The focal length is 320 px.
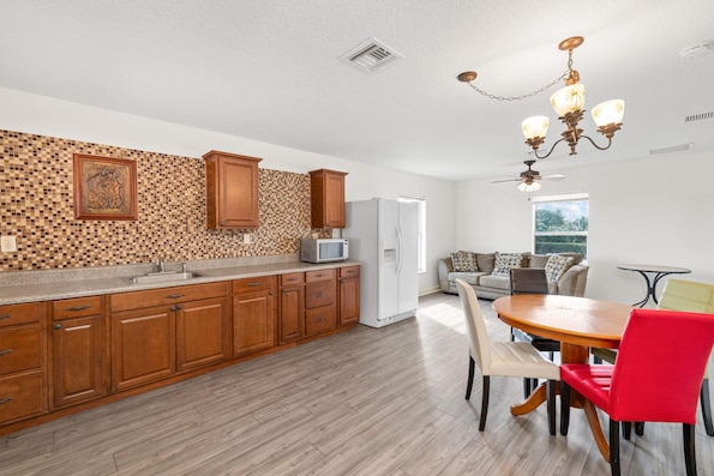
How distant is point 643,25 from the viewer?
1.75 metres

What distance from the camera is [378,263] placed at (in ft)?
14.4

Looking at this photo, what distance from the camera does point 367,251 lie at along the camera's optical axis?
14.8 feet

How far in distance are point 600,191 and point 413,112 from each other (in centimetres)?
439

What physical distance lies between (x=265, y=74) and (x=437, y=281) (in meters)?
5.67

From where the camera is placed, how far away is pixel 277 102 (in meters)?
2.84

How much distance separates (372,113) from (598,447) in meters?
3.05

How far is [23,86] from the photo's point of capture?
2.53 m

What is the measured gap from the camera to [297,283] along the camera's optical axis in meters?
3.74

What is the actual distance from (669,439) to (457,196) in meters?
5.89

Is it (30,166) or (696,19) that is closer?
(696,19)

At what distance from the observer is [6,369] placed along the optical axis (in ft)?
7.00

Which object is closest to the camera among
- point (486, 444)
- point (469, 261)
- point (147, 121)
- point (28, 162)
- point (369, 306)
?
point (486, 444)

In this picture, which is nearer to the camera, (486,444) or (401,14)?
(401,14)

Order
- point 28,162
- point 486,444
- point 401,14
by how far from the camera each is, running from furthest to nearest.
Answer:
point 28,162
point 486,444
point 401,14

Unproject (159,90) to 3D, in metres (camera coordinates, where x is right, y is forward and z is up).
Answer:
(-1.61, 2.60, 1.20)

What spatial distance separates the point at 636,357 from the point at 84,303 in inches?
139

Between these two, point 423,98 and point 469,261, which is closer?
point 423,98

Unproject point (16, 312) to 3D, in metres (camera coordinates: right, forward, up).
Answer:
(-2.28, 2.15, -0.50)

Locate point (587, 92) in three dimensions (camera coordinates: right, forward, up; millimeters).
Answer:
(1915, 2631, 1206)

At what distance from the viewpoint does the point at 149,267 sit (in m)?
3.19

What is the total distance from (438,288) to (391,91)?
5.17 m

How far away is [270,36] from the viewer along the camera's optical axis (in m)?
1.89
